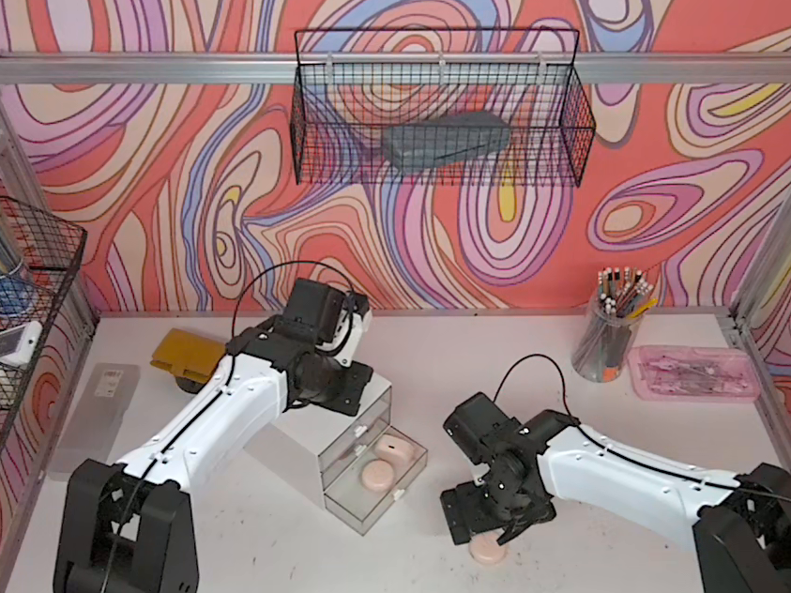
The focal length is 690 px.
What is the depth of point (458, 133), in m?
0.898
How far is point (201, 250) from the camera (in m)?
1.165
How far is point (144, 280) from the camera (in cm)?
120.6
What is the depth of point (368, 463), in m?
1.009
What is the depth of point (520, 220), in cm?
112.6
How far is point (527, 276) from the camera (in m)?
1.219
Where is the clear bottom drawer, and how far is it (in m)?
(363, 475), 0.997 m
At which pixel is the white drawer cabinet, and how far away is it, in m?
(308, 439), 0.882 m
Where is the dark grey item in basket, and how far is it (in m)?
(442, 137), 0.900 m
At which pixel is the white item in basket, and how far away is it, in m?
(14, 345), 0.744 m
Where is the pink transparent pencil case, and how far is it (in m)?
(658, 372), 1.139 m
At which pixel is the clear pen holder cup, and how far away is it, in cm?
(610, 326), 105.5 cm
